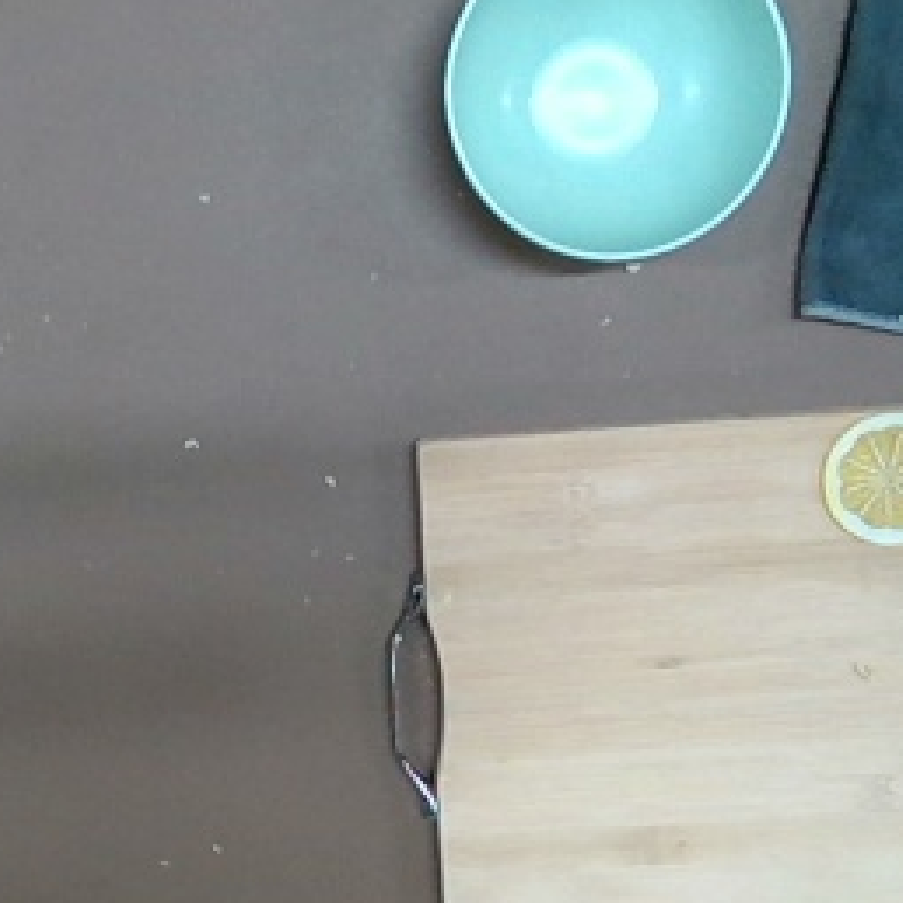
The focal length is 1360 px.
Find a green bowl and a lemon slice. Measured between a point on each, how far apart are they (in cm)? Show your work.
Green bowl: at (621, 43), depth ≈ 56.3 cm
Lemon slice: at (894, 470), depth ≈ 58.7 cm
Offset in the image plane ≈ 21.7 cm
Depth offset = 58.7 − 56.3 = 2.4 cm
Straight-line distance = √(offset in the image plane² + depth offset²) = √(21.7² + 2.4²) = 21.8 cm
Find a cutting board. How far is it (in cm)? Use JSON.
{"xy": [708, 698], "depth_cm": 61.0}
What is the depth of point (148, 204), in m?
0.593
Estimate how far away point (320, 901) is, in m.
0.644
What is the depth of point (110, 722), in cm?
63.4
